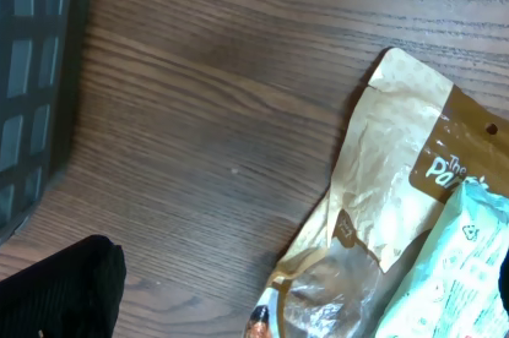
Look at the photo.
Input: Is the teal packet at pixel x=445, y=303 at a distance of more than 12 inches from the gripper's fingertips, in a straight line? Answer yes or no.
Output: No.
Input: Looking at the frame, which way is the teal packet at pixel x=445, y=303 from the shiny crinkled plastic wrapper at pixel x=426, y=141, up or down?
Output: Down.
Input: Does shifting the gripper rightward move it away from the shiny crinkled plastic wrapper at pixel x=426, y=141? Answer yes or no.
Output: No.
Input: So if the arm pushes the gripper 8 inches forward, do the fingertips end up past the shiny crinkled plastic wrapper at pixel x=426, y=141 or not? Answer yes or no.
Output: Yes.
